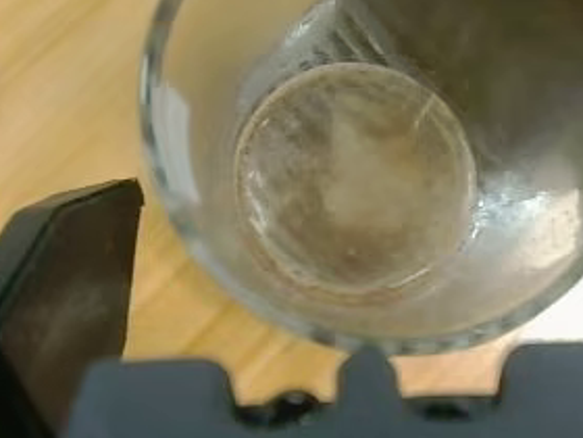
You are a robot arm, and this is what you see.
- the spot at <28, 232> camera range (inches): 3.7
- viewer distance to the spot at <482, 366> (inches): 7.4
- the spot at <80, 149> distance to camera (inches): 7.6
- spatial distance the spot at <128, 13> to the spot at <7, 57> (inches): 1.5
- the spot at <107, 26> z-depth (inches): 7.8
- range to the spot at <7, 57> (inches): 7.7
